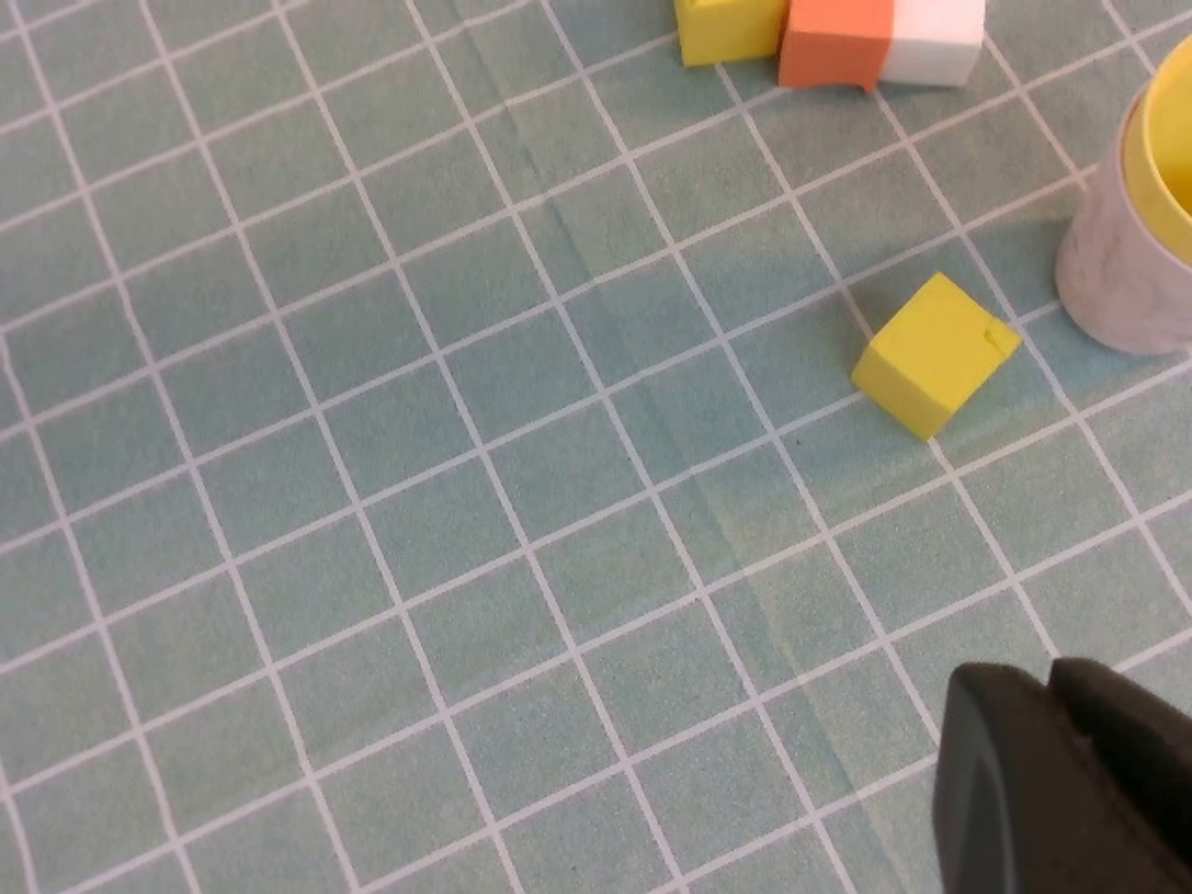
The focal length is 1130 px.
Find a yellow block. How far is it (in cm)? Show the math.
Pixel: (935, 352)
Opposite edges: (883, 409), (980, 306)
Size in pixels = √((980 - 883)² + (409 - 306)²) = 141 px
Actual size ≈ 4.7 cm
Distance = focal length · actual size / size in pixels = 1130 · 4.7 / 141 = 37.7 cm
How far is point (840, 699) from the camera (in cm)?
37.6
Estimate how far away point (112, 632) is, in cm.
39.4
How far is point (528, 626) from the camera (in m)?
0.387
